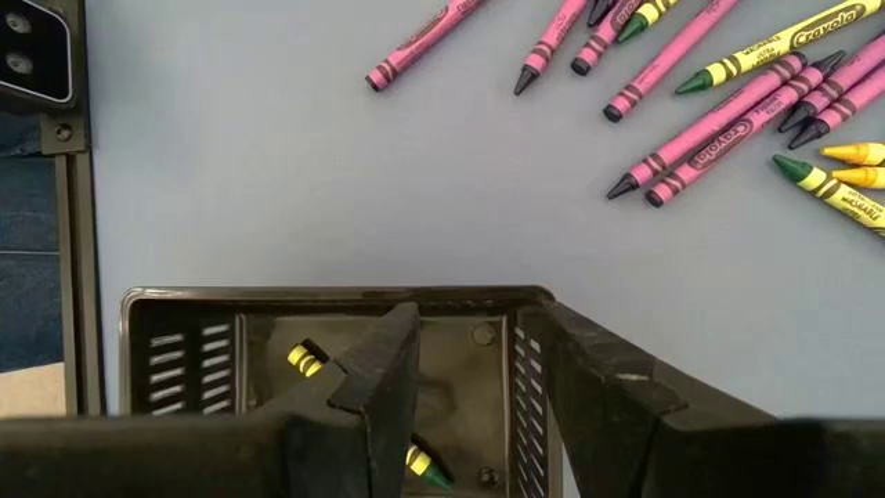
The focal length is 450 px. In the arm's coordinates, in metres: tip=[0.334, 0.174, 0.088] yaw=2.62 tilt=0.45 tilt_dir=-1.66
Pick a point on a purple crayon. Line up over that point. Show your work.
Purple crayon: at (849, 104)
Where the gripper would land: (494, 310)
Gap right in the picture ≈ 0.134 m
Gap up in the picture ≈ 0.078 m
Picture right, in the arm's axes = (cos(yaw), sin(yaw)) = (cos(2.62), sin(2.62)) = (-0.867, 0.498)
Picture up, in the arm's axes = (-sin(yaw), cos(yaw)) = (-0.498, -0.867)
Move = gap right · picture right + gap up · picture up = 0.134 · (-0.867, 0.498) + 0.078 · (-0.498, -0.867) = (-0.155, -0.001) m
Goal = tip + move = (0.334, 0.174) + (-0.155, -0.001) = (0.179, 0.173) m
Length of the move = √((-0.155)² + (-0.001)²) = 0.155 m
Lined up before the move (within 0.02 m)? 0.155 ≥ 0.02, so no
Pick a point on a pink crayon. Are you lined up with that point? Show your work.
Pink crayon: at (788, 67)
Where the gripper would land: (494, 310)
Gap right in the picture ≈ 0.112 m
Gap up in the picture ≈ 0.093 m
Picture right, in the arm's axes = (cos(yaw), sin(yaw)) = (cos(2.62), sin(2.62)) = (-0.867, 0.498)
Picture up, in the arm's axes = (-sin(yaw), cos(yaw)) = (-0.498, -0.867)
Move = gap right · picture right + gap up · picture up = 0.112 · (-0.867, 0.498) + 0.093 · (-0.498, -0.867) = (-0.143, -0.025) m
Goal = tip + move = (0.334, 0.174) + (-0.143, -0.025) = (0.191, 0.149) m
Length of the move = √((-0.143)² + (-0.025)²) = 0.145 m
Lined up (within 0.02 m)? 0.145 ≥ 0.02, so no
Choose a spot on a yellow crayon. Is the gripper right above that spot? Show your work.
Yellow crayon: at (806, 32)
Where the gripper would land: (494, 310)
Gap right in the picture ≈ 0.119 m
Gap up in the picture ≈ 0.108 m
Picture right, in the arm's axes = (cos(yaw), sin(yaw)) = (cos(2.62), sin(2.62)) = (-0.867, 0.498)
Picture up, in the arm's axes = (-sin(yaw), cos(yaw)) = (-0.498, -0.867)
Move = gap right · picture right + gap up · picture up = 0.119 · (-0.867, 0.498) + 0.108 · (-0.498, -0.867) = (-0.157, -0.034) m
Goal = tip + move = (0.334, 0.174) + (-0.157, -0.034) = (0.177, 0.140) m
Length of the move = √((-0.157)² + (-0.034)²) = 0.161 m
Lined up (within 0.02 m)? 0.161 ≥ 0.02, so no
